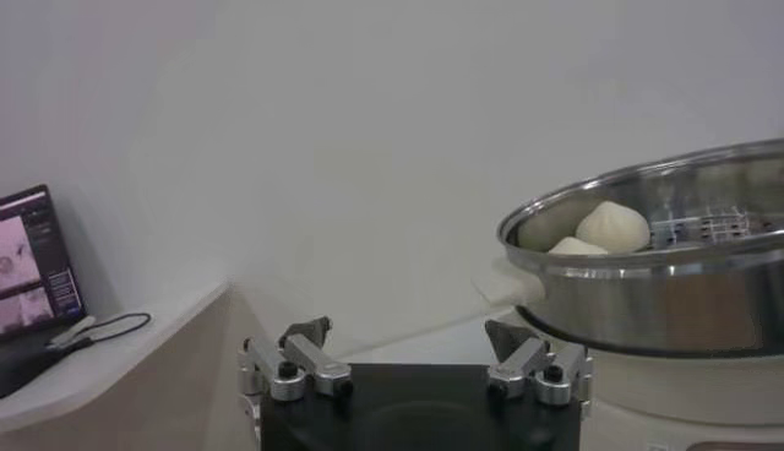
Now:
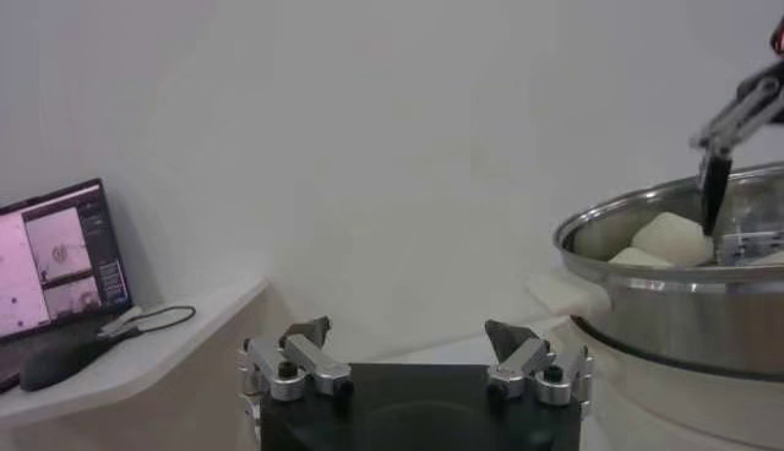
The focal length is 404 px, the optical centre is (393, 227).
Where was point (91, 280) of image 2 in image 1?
[40, 290]
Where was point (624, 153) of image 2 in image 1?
[573, 145]
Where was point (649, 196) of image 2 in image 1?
[589, 187]
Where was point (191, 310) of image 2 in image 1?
[146, 317]
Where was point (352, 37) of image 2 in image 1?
[303, 35]
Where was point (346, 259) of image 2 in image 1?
[307, 258]
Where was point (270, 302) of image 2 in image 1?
[233, 303]
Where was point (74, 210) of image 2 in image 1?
[18, 218]
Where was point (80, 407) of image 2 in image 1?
[20, 424]
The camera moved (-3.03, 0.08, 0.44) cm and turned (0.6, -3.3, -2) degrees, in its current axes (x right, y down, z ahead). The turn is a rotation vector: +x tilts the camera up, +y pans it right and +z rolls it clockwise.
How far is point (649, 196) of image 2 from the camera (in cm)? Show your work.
Same point in image 1: (589, 187)
Lens distortion: small
With the camera's turn undone = (589, 187) rotated by (-0.6, 3.3, 2) degrees = (620, 198)
Parallax in x = 620 - 649 = -29 px
Pixels from centre = 620 - 393 = 227 px
Depth = (focal length · move right - pixels from centre · move ahead) / parallax = (404 · (-3.03) - 227 · 0.44) / (-29) = (-1224.12 - 99.88) / (-29) = -1324 / (-29) = 45.7 cm
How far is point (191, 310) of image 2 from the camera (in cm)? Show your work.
Same point in image 1: (146, 317)
Lens distortion: small
With the camera's turn undone = (146, 317) rotated by (-0.6, 3.3, 2) degrees = (173, 310)
Parallax in x = 173 - 191 = -18 px
Pixels from centre = 173 - 393 = -220 px
Depth = (focal length · move right - pixels from centre · move ahead) / parallax = (404 · (-3.03) - (-220) · 0.44) / (-18) = (-1224.12 - (-96.8)) / (-18) = -1127.32 / (-18) = 62.6 cm
